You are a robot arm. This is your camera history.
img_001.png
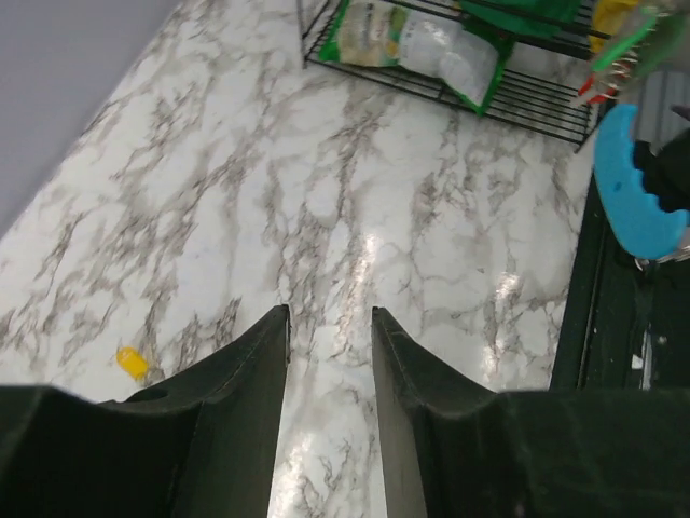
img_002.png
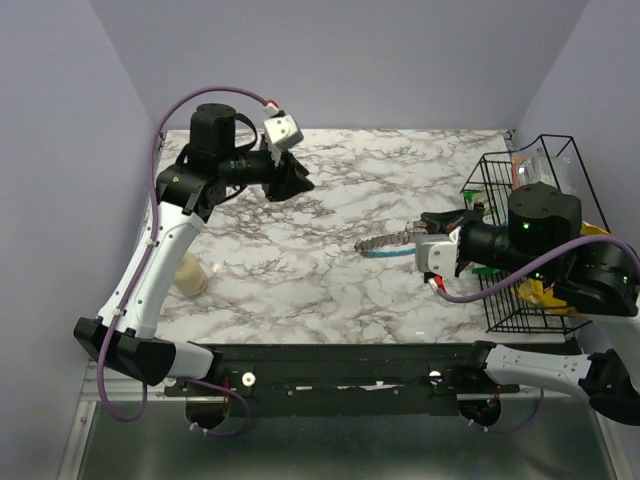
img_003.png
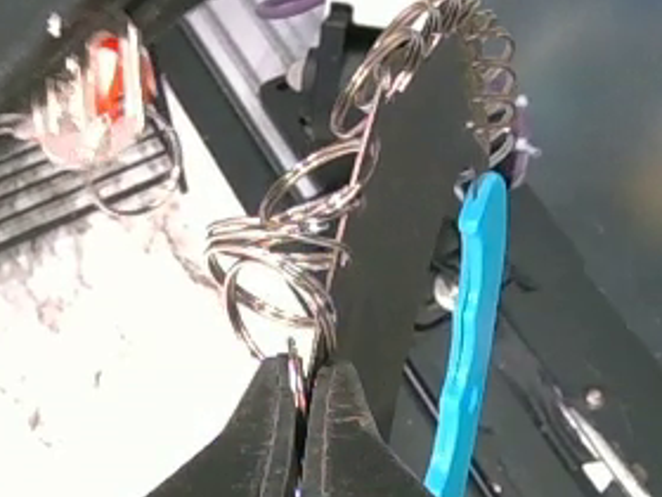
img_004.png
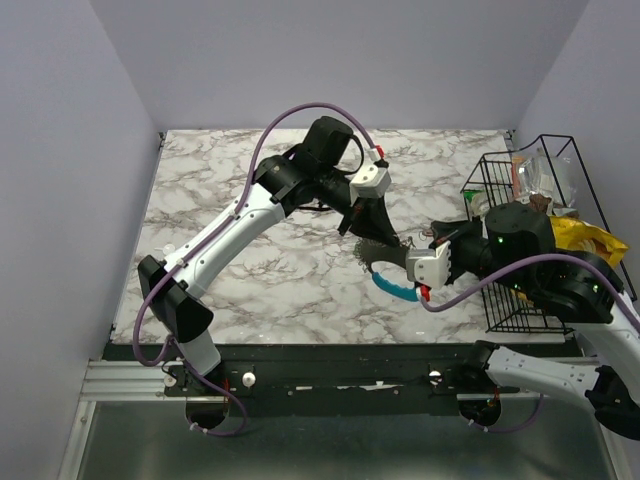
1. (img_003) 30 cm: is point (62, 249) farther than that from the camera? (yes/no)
yes
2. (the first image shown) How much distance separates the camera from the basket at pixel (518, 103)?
62.7 cm
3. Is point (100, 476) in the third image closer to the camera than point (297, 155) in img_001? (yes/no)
yes
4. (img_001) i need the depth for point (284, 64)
65.9 cm
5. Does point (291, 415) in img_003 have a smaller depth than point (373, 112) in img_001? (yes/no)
yes
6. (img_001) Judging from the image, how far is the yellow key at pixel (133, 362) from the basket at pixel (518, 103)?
63.2 cm
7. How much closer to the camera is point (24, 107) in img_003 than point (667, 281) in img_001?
37.1 cm
